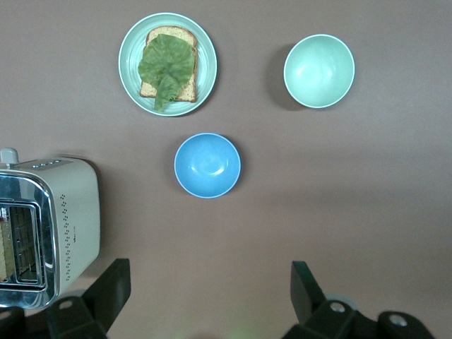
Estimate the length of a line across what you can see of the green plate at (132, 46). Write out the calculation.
Real size: about 19.8 cm
Edges: (119, 64), (216, 64)
Size in pixels = 216 - 119 = 97 px
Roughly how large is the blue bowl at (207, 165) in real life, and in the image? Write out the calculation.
Real size: about 13.7 cm
Edges: (174, 165), (240, 165)
Size in pixels = 240 - 174 = 66 px
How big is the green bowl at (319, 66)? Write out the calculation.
Real size: about 13.5 cm
Edges: (319, 34), (319, 107)
Size in pixels = 107 - 34 = 73 px
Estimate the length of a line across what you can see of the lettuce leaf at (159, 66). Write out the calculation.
Real size: about 10.3 cm
Edges: (143, 53), (183, 86)
Size in pixels = sqrt((183 - 143)^2 + (86 - 53)^2) = 52 px
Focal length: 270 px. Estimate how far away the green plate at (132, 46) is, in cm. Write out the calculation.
Depth = focal length * real size / size in pixels = 270 * 19.8 / 97 = 55.1 cm
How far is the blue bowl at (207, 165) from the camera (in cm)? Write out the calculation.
Depth = focal length * real size / size in pixels = 270 * 13.7 / 66 = 56.0 cm
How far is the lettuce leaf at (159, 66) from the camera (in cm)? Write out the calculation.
Depth = focal length * real size / size in pixels = 270 * 10.3 / 52 = 53.5 cm
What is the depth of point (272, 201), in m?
0.625
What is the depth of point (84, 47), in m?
0.566
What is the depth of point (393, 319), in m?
0.096
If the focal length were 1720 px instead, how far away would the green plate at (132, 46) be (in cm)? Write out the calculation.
Depth = focal length * real size / size in pixels = 1720 * 19.8 / 97 = 351.1 cm
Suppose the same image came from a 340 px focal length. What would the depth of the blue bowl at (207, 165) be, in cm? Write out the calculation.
Depth = focal length * real size / size in pixels = 340 * 13.7 / 66 = 70.6 cm
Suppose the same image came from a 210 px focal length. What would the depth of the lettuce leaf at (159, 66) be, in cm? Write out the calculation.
Depth = focal length * real size / size in pixels = 210 * 10.3 / 52 = 41.6 cm
